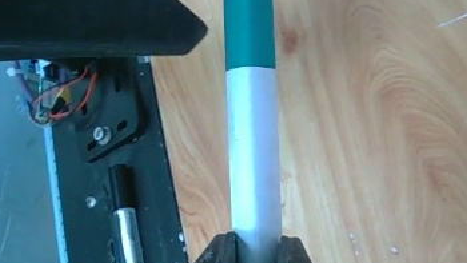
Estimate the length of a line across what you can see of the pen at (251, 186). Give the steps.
True size ≈ 1.3 cm
Endpoints: (230, 187), (280, 185)
Size in the image = sqrt((280 - 230)^2 + (187 - 185)^2) = 50 px
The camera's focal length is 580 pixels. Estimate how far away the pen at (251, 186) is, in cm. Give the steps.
Distance = focal length * true size / size in the image = 580 * 1.3 / 50 = 15.1 cm
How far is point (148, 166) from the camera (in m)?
0.410
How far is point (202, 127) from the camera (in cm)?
38.6
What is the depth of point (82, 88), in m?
0.452
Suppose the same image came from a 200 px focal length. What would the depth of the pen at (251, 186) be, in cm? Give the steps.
Distance = focal length * true size / size in the image = 200 * 1.3 / 50 = 5.2 cm
